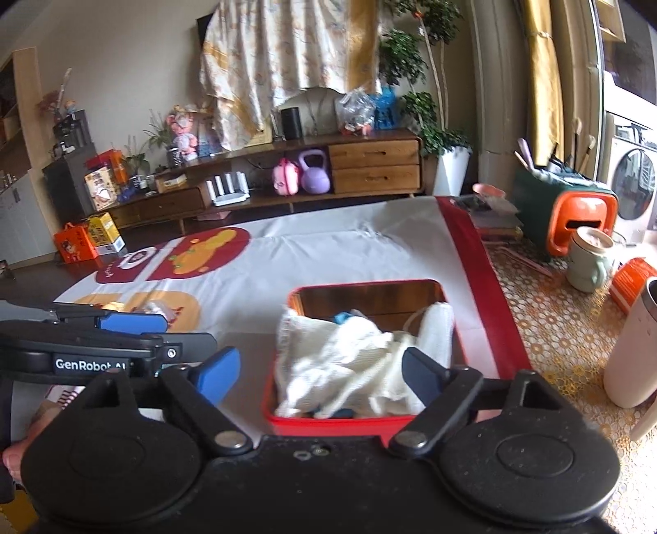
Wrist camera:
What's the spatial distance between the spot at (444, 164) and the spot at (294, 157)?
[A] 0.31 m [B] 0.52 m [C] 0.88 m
C
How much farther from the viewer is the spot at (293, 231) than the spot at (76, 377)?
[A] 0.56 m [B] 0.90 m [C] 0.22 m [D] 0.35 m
A
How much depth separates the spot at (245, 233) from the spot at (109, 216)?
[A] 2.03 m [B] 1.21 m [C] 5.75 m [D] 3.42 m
B
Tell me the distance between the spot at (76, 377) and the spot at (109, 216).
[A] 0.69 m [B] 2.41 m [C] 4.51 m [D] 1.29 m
B
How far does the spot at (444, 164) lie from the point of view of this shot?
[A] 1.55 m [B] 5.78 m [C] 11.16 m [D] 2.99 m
A
